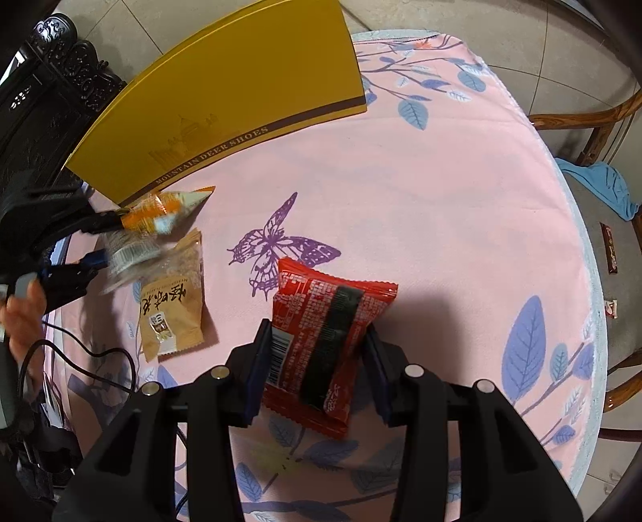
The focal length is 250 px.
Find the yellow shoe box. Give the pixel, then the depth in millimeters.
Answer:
(241, 100), 160 millimeters

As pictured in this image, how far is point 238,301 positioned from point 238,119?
0.150 metres

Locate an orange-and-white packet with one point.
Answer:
(165, 209)

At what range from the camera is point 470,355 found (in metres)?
0.103

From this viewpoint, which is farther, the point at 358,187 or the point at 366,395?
the point at 358,187

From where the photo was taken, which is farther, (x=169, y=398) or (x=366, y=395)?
(x=366, y=395)

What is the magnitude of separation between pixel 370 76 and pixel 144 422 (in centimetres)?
32.3

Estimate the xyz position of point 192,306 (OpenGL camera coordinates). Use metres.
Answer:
(-0.083, -0.028, -0.145)

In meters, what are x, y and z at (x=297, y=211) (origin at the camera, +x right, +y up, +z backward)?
(-0.014, 0.035, -0.167)

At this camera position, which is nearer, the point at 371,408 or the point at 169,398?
the point at 169,398

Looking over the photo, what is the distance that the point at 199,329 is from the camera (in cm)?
13.7

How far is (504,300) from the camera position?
10.6 centimetres

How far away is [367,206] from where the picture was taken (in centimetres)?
15.3

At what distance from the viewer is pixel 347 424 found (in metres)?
0.104

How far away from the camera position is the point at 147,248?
0.165m

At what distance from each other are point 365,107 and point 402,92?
0.050 m

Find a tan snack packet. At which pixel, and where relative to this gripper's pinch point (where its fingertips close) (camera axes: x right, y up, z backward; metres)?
(173, 309), offset (-0.097, 0.006, -0.011)

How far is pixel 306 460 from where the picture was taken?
0.105 metres

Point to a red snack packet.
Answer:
(325, 333)

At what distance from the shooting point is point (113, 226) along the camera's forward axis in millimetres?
157

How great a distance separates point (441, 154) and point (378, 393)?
6.30 inches
